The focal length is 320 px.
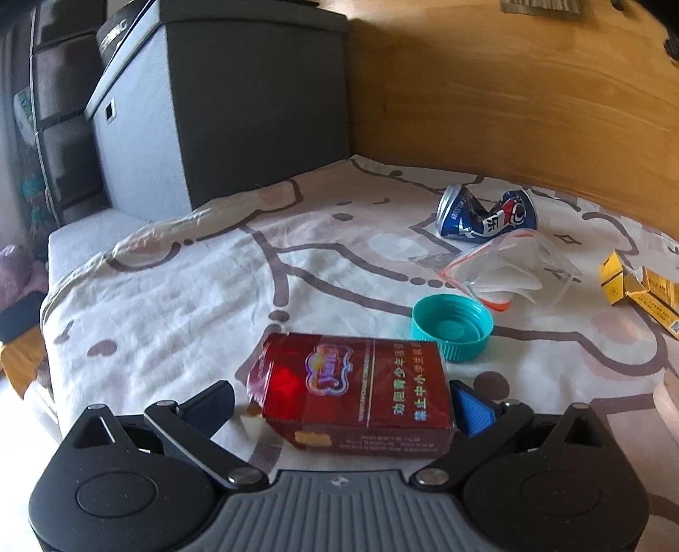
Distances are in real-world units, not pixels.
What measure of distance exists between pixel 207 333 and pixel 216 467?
0.155 meters

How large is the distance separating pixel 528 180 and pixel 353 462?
50.4 cm

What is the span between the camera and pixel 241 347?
191 mm

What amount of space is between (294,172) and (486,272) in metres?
0.396

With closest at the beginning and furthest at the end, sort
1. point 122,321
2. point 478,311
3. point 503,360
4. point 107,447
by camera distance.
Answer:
point 107,447 < point 503,360 < point 478,311 < point 122,321

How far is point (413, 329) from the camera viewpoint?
18.0cm

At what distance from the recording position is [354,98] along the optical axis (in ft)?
1.721

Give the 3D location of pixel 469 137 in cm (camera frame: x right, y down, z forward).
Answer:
(22.0, -29.0, 44.5)

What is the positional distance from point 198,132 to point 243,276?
9.47 inches

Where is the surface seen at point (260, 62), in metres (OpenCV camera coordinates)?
(-0.117, -0.367, 0.352)

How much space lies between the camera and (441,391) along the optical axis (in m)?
0.125

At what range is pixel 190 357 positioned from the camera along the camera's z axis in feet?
0.602

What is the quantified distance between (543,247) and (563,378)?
0.092 meters

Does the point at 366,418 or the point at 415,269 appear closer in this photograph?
the point at 366,418

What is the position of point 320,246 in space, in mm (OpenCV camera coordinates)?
(-18, -61, 303)

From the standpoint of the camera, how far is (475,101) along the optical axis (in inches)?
15.73

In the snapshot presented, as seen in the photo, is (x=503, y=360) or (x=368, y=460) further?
(x=503, y=360)

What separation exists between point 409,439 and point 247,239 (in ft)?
0.929

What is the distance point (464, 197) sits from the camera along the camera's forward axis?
278mm

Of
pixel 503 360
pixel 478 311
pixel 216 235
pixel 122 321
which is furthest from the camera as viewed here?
pixel 216 235

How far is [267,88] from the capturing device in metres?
0.383

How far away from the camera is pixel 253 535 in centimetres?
4.3

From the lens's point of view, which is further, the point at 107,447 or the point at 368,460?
the point at 368,460
